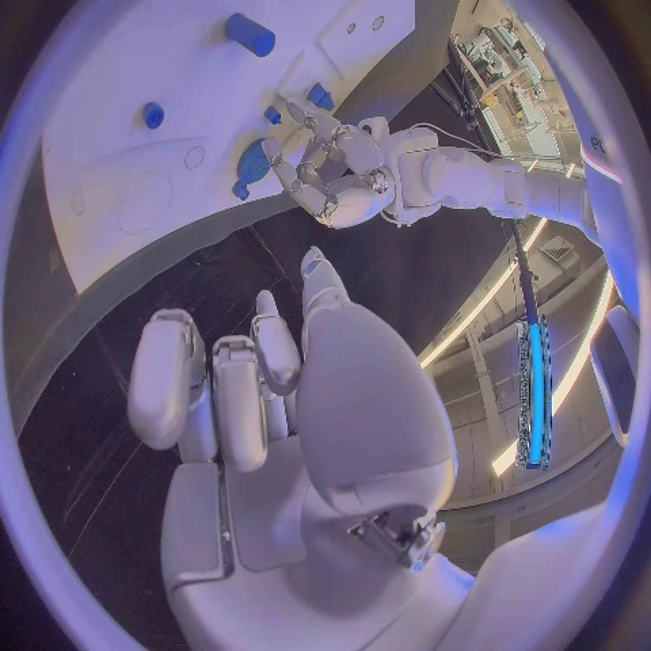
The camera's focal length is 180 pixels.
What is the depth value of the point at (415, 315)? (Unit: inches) 39.6 inches.
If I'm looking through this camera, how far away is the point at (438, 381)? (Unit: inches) 107.0 inches.
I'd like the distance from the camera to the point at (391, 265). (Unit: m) 0.868 metres.
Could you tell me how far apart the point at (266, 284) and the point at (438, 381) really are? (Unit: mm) 3132 millimetres.
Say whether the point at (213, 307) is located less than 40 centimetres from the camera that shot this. No.
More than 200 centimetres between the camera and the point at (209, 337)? No.
